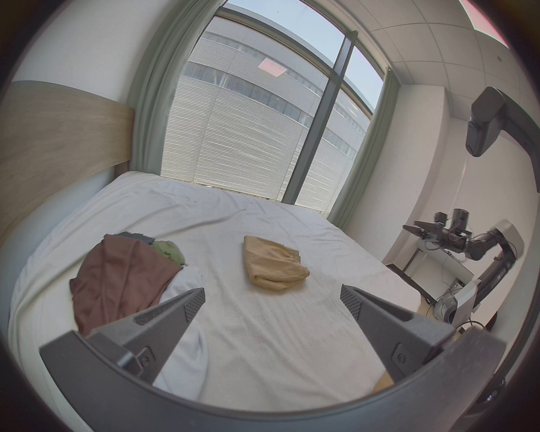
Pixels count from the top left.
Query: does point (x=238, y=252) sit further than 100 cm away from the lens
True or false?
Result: False.
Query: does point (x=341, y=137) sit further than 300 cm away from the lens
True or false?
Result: False.
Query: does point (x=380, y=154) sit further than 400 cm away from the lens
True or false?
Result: False.
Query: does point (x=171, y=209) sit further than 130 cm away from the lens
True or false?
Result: False.
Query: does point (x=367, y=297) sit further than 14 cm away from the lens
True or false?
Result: False.
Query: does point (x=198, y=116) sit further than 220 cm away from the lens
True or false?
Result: False.
